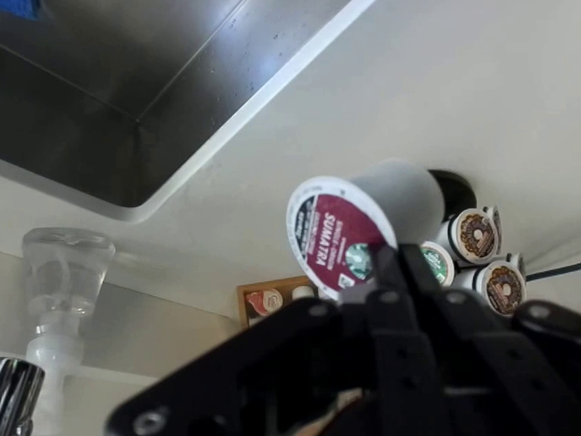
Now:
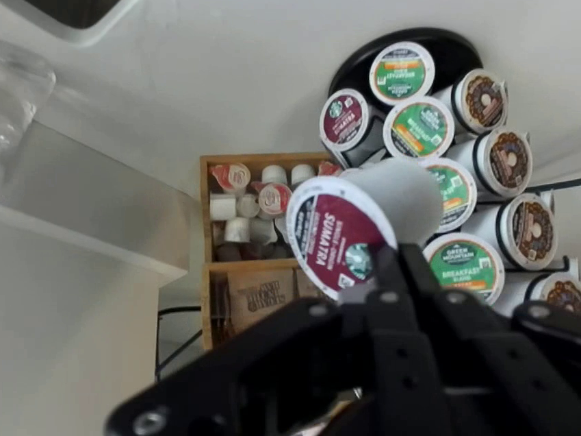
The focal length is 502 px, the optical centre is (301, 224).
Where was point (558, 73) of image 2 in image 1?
[542, 185]
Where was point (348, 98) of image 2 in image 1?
hidden
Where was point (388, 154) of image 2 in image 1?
hidden
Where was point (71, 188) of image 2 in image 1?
[131, 333]
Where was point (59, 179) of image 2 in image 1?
[121, 328]
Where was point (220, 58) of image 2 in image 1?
[249, 215]
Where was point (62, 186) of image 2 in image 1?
[124, 333]
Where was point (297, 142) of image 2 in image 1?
hidden
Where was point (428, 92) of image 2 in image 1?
hidden
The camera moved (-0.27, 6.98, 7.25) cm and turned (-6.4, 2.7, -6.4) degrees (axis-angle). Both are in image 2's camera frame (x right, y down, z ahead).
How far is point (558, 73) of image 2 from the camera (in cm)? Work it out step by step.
In image 1: (542, 185)
Lens distortion: small
With the camera's turn undone = (542, 185) rotated by (6.4, -2.7, 6.4) degrees = (522, 155)
Shift in y = 155 − 73 = 82 px
Pixels from centre = 155 − 224 = -69 px
Depth = (focal length × move down − pixels from centre × move ahead) ÷ shift = (502 × 6.98 − (-69) × 7.25) ÷ 82 = (3503.96 − (-500.25)) ÷ 82 = 4004.21 ÷ 82 = 48.8 cm
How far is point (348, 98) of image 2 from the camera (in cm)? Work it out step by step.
In image 1: hidden, so can't triangulate
Depth by eye ≈ 40.7 cm
